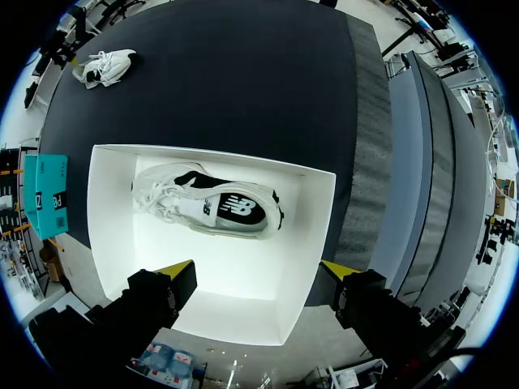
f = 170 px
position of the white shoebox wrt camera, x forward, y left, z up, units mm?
(350, 24, -237)
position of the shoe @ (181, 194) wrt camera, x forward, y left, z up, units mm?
(243, 117, 7)
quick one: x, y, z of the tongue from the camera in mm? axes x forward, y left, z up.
(246, 82, -18)
